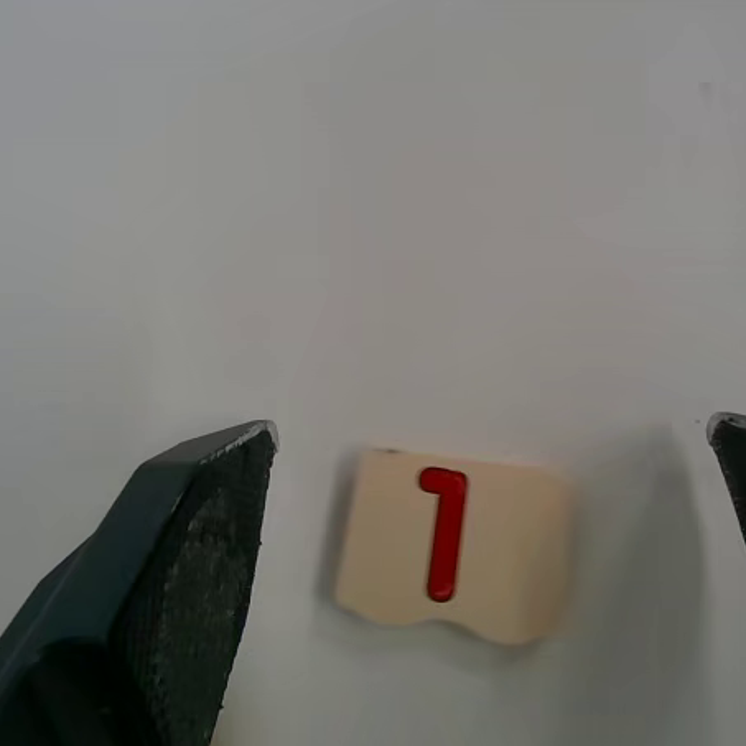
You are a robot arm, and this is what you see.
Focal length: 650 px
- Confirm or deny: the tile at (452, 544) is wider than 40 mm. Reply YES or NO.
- NO
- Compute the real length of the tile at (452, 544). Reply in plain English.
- 36 mm.
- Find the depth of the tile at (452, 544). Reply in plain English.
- Somewhere near 105 mm.
